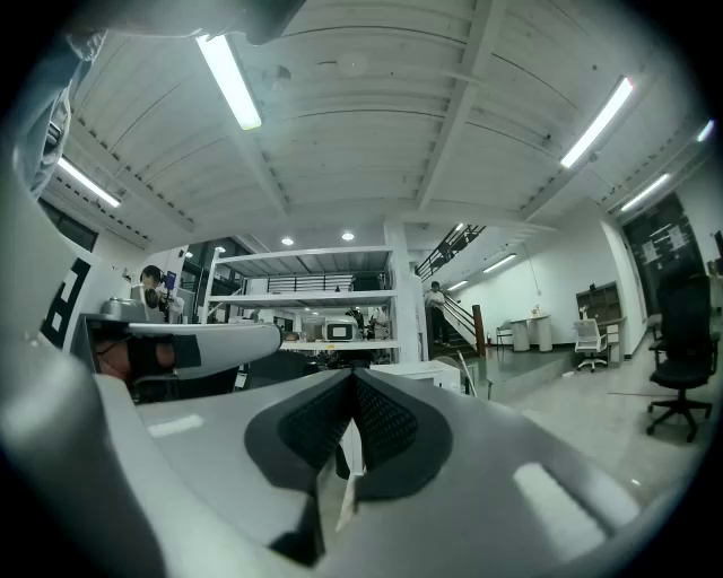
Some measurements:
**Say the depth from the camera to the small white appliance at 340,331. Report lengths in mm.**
That's 1487 millimetres.

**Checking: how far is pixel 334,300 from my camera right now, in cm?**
It's about 172.5 centimetres away.

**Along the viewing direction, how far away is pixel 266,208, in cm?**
222.4 centimetres.

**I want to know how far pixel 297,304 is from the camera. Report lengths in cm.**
Its depth is about 177.9 centimetres.

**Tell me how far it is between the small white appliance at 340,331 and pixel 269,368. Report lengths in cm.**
My estimate is 66.0 centimetres.

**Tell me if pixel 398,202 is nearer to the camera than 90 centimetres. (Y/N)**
N.

